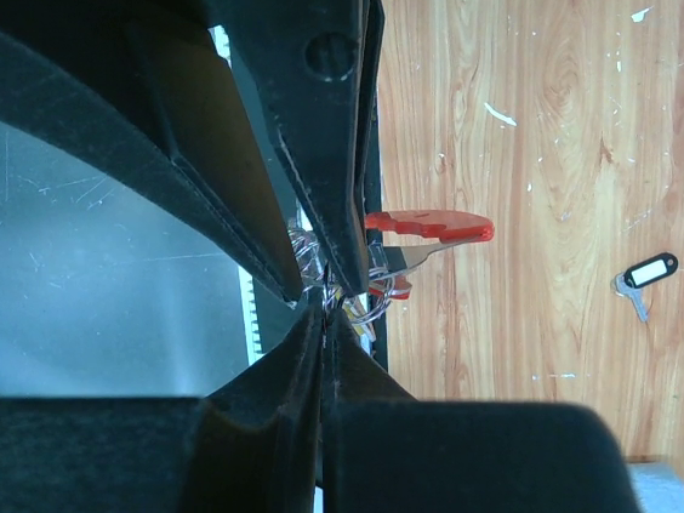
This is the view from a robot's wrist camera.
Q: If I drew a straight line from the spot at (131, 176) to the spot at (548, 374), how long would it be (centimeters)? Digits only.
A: 47.1
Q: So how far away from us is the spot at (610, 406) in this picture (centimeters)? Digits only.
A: 46.4
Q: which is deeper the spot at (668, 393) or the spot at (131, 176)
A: spot at (668, 393)
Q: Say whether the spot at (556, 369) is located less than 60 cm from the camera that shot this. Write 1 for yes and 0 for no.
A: 1
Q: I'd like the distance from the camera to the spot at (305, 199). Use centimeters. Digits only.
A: 9.9
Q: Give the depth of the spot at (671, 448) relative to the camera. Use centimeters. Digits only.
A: 46.5
